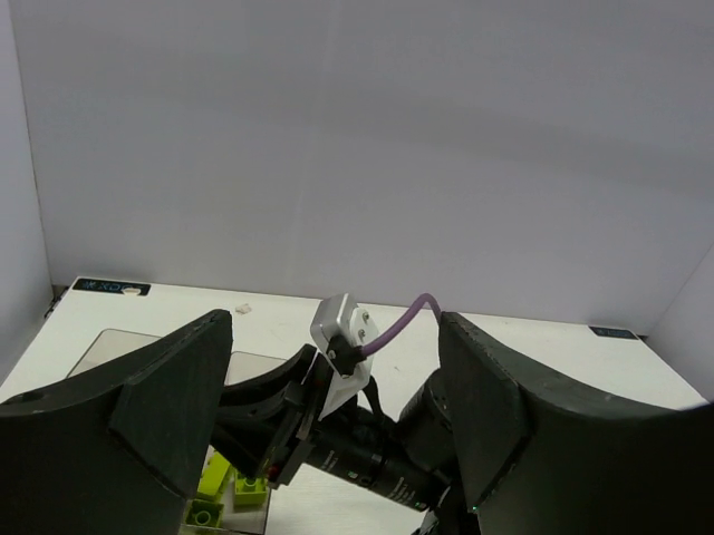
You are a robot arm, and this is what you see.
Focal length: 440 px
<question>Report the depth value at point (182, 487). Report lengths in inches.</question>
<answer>I'd say 4.3 in.</answer>
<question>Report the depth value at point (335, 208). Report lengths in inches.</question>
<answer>I'd say 27.9 in.</answer>
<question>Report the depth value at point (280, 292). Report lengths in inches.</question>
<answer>I'd say 30.8 in.</answer>
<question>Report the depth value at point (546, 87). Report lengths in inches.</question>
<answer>I'd say 25.4 in.</answer>
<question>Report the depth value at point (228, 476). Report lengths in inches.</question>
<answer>I'd say 17.7 in.</answer>
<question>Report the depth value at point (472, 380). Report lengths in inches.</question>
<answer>I'd say 4.2 in.</answer>
